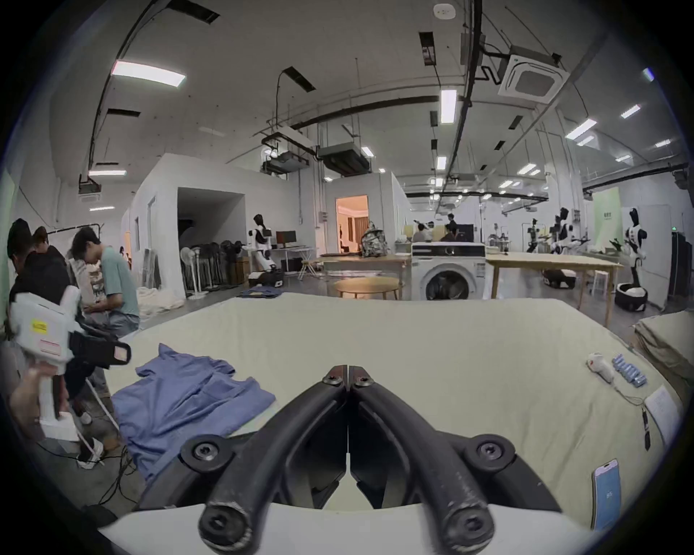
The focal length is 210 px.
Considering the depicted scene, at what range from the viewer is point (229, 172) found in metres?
4.205

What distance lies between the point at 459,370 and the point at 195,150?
8467mm

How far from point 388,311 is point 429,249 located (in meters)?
0.779

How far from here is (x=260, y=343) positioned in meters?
0.655

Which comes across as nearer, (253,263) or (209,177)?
(209,177)

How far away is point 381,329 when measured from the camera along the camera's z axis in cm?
75.0

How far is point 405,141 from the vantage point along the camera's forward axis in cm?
721.0

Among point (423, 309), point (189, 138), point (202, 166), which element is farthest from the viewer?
point (189, 138)

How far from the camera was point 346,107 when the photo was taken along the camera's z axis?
4.858 metres

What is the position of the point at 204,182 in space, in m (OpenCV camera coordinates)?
(-3.241, -2.171, 3.617)

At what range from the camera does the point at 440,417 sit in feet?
1.044

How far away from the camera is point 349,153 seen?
494.0 centimetres

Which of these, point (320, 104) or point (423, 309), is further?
point (320, 104)

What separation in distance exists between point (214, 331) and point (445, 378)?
2.789ft

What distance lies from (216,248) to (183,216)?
105.88 inches

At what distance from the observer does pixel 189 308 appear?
3.014m

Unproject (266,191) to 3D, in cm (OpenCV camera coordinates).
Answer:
(-234.5, -251.4, 538.3)

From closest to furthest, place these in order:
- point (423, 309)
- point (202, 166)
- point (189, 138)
point (423, 309) < point (202, 166) < point (189, 138)

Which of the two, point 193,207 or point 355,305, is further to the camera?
point 193,207

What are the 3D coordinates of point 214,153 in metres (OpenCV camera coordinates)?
(-4.917, -4.620, 5.709)

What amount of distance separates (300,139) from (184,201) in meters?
3.306

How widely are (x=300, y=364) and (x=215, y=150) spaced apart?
28.266 ft

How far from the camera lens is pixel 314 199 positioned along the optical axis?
6266mm
